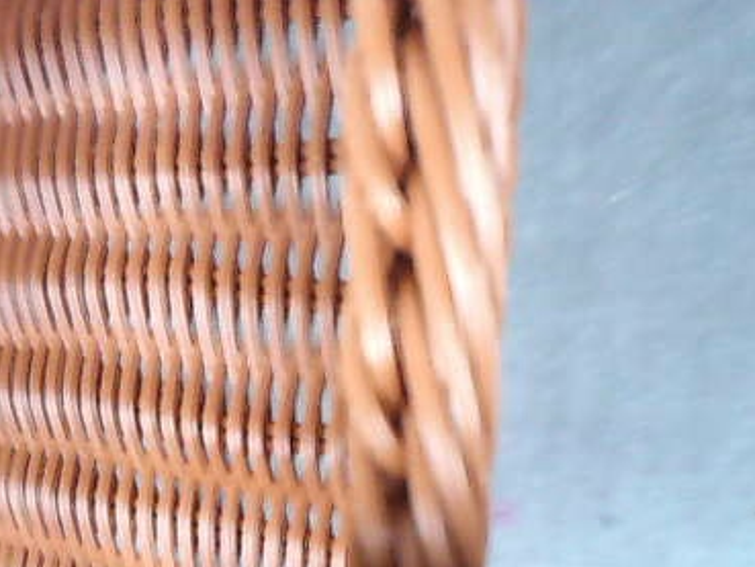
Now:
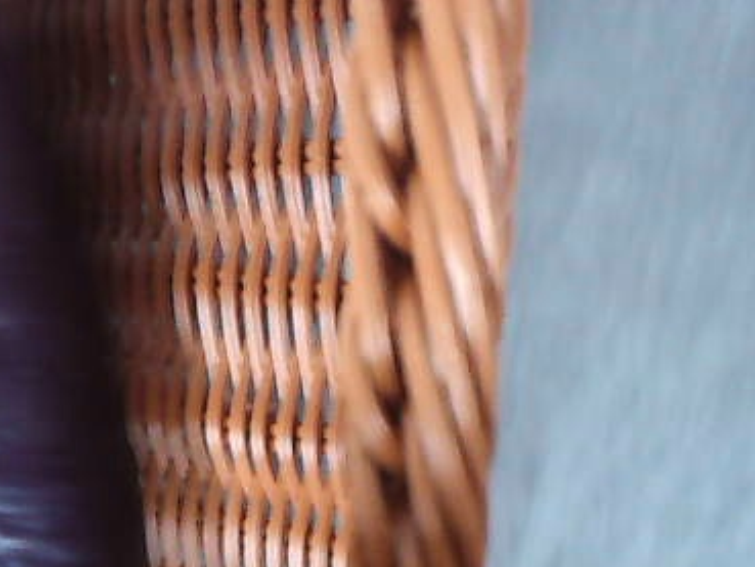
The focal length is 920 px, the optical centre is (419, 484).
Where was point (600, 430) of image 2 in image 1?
hidden
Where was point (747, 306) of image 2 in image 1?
hidden
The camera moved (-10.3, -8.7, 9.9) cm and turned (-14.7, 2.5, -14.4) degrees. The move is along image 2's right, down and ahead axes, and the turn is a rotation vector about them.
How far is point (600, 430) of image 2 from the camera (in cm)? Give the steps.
In image 1: hidden, so can't triangulate
Depth ≈ 24.5 cm
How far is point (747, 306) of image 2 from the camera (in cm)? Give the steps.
In image 1: hidden, so can't triangulate
Depth ≈ 23.0 cm
